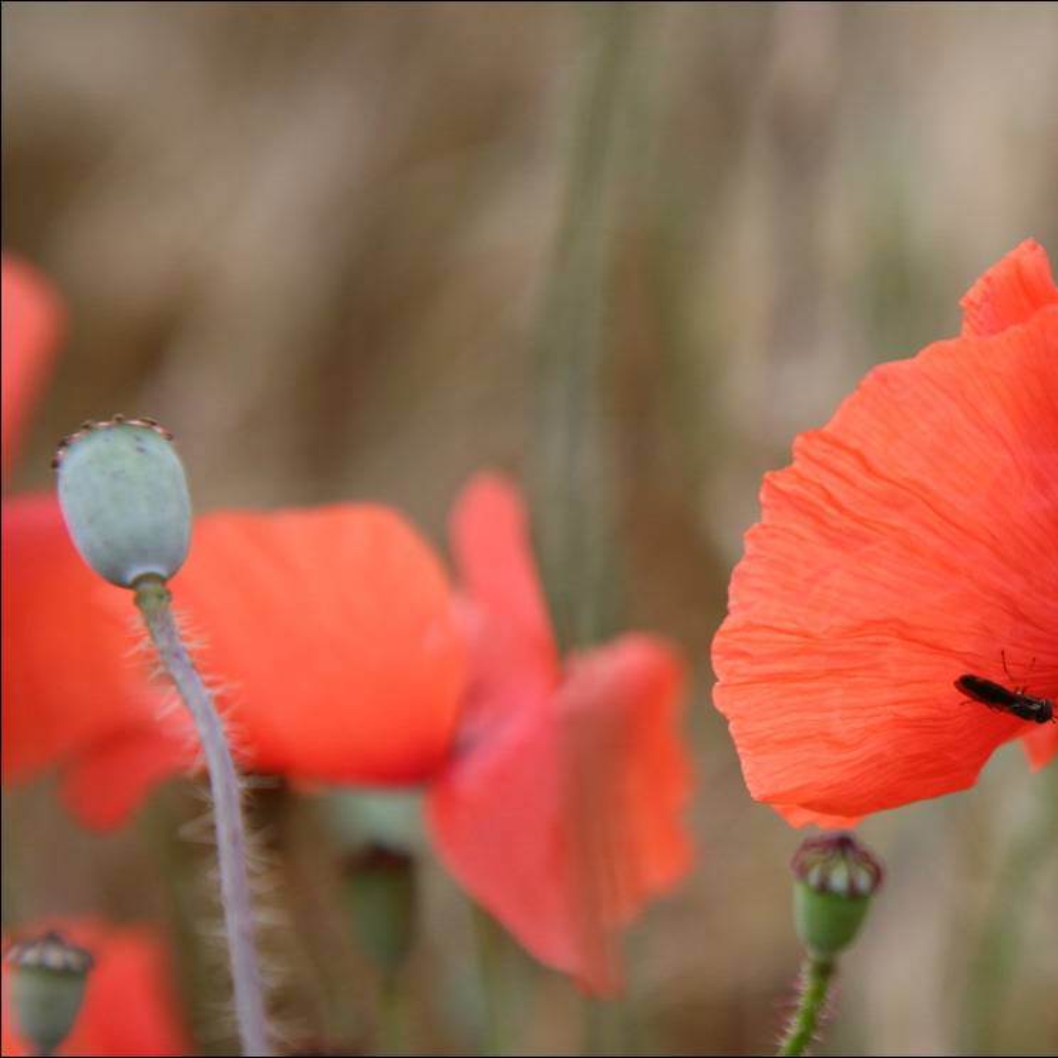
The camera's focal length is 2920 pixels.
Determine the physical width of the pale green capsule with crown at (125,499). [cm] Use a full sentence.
To fit around the pale green capsule with crown at (125,499), the fingers should spread 1.2 cm.
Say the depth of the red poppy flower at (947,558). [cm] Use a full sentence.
From where the picture was taken, the red poppy flower at (947,558) is about 28.0 cm away.
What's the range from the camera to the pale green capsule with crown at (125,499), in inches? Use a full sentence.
The camera is separated from the pale green capsule with crown at (125,499) by 10.7 in.
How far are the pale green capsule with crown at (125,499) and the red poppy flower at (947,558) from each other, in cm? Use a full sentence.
The estimated distance from the red poppy flower at (947,558) to the pale green capsule with crown at (125,499) is 7.8 cm.
